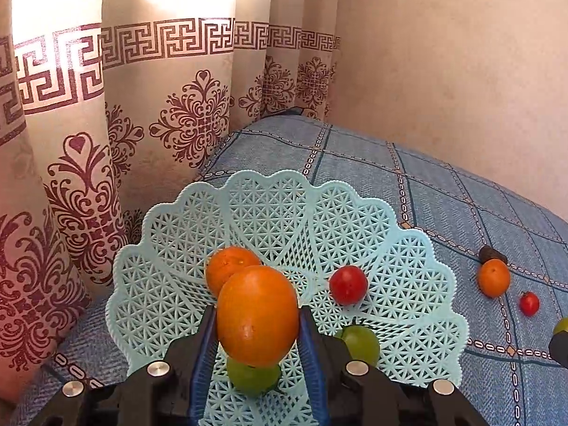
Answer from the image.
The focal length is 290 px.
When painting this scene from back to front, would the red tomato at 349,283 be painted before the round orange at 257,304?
Yes.
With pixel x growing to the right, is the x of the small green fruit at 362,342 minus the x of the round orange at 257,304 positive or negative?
Positive.
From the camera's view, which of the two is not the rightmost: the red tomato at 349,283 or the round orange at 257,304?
The round orange.
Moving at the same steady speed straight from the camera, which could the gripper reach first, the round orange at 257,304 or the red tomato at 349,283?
The round orange.
